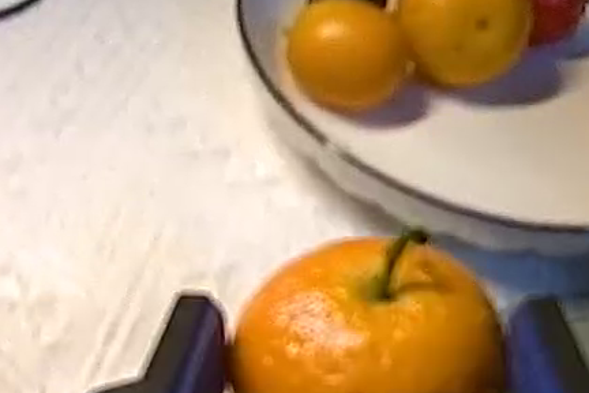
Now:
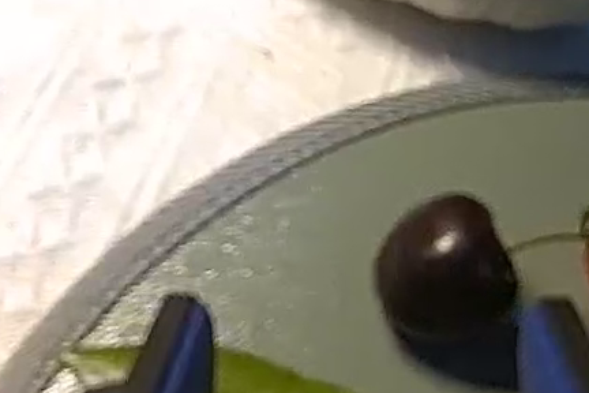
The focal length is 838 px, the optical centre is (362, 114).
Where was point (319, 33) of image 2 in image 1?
hidden
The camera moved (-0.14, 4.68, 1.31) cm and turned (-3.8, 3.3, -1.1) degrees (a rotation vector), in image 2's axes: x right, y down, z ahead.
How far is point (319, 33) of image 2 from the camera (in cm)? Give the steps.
Same point in image 1: hidden, so can't triangulate
Depth ≈ 21.5 cm
